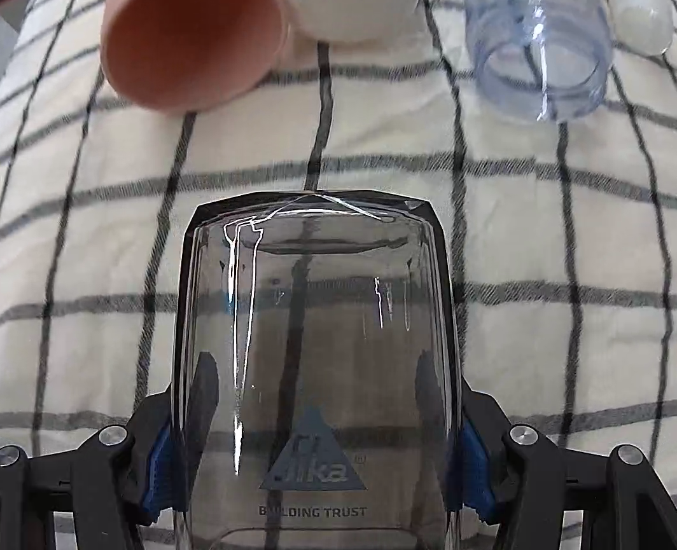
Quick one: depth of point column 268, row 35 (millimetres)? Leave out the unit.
135
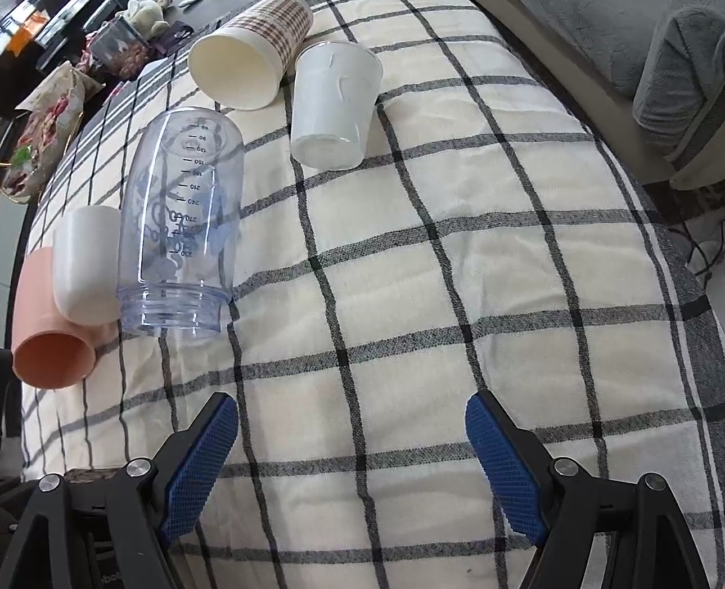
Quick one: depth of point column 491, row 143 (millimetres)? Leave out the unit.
168
